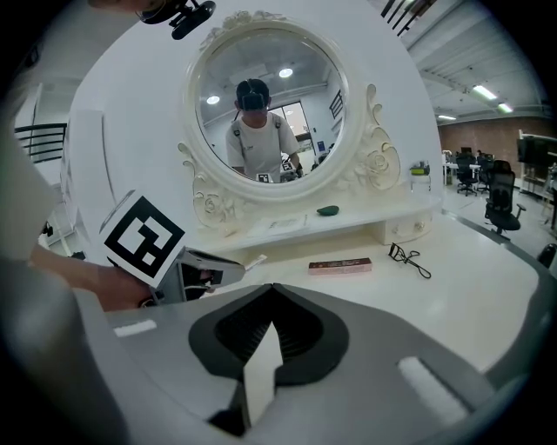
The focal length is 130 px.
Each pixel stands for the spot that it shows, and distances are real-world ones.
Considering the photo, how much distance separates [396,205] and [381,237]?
0.283 feet

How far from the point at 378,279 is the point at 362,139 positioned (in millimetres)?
339

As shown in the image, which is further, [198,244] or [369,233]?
[198,244]

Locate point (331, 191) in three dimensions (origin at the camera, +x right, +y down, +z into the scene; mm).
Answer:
(153, -77, 347)

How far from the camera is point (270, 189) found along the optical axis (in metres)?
0.353

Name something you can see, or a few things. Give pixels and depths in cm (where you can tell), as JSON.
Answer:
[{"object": "curler", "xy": [408, 258]}, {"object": "round mirror", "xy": [265, 104]}, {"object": "box", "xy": [339, 266], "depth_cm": 23.9}]

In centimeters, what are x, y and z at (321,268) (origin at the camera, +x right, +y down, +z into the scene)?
(9.3, 10.3, 25.3)

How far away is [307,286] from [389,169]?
0.380 m

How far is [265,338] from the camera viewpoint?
0.160 metres

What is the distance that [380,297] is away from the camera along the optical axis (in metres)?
0.162

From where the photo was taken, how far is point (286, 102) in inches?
148.40

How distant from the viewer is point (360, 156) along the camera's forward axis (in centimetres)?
30.0

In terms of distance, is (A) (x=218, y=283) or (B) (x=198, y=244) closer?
(A) (x=218, y=283)

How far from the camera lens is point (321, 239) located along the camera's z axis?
0.384 m

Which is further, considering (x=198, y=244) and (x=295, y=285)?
(x=198, y=244)

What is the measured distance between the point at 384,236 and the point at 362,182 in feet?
0.529

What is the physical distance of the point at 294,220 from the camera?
0.328 metres

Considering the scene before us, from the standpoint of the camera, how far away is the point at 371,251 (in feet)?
0.878
